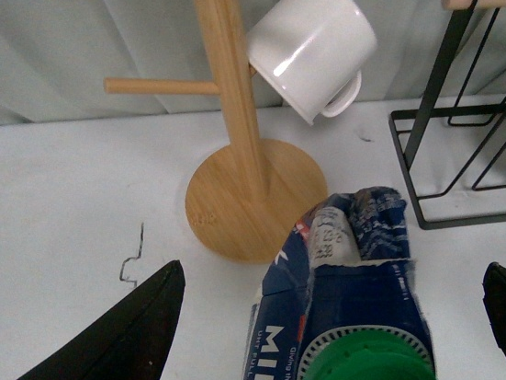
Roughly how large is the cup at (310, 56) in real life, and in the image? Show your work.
Real span ≈ 6.6 cm
Edge pixels: (276, 91), (358, 8)
Span in the image = √((358 − 276)² + (91 − 8)²) = 117 px
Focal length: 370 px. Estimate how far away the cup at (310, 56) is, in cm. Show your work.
Depth = focal length × real span / span in the image = 370 × 6.6 / 117 = 20.9 cm
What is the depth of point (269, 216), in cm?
31.4
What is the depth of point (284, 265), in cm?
16.2
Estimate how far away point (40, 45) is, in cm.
28.8
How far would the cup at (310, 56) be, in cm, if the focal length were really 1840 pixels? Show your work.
Depth = focal length × real span / span in the image = 1840 × 6.6 / 117 = 103.8 cm
